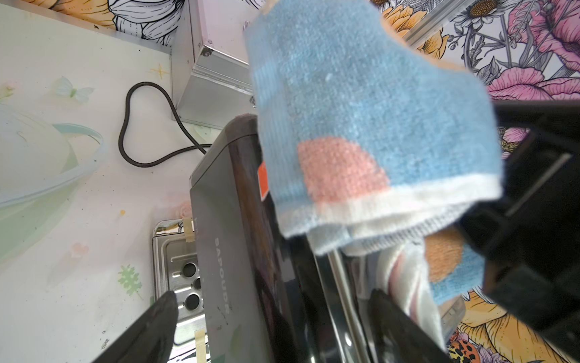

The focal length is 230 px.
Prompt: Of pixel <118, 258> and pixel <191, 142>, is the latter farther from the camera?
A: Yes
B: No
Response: A: Yes

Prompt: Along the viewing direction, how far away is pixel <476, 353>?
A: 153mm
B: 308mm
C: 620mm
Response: C: 620mm

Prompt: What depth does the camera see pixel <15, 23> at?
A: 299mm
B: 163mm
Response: A: 299mm

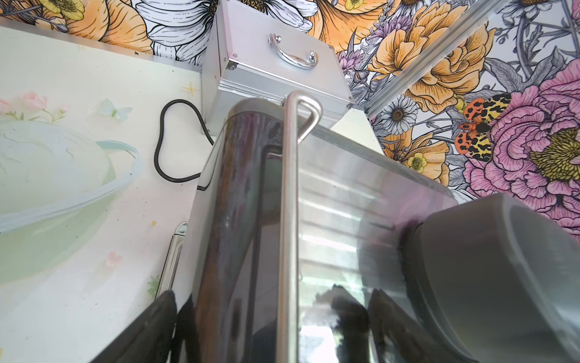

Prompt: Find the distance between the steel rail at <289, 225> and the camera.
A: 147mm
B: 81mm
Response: B: 81mm

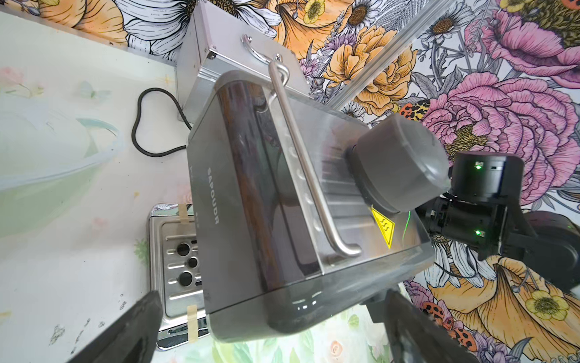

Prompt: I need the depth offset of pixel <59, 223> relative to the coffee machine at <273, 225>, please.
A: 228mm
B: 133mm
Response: B: 133mm

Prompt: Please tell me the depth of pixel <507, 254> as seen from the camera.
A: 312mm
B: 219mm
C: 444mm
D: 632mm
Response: A: 312mm

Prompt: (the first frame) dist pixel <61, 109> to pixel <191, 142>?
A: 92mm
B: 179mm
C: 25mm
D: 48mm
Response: B: 179mm

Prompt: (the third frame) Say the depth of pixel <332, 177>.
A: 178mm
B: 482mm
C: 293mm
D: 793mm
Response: A: 178mm

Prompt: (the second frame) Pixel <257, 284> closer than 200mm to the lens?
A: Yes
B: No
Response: A: Yes

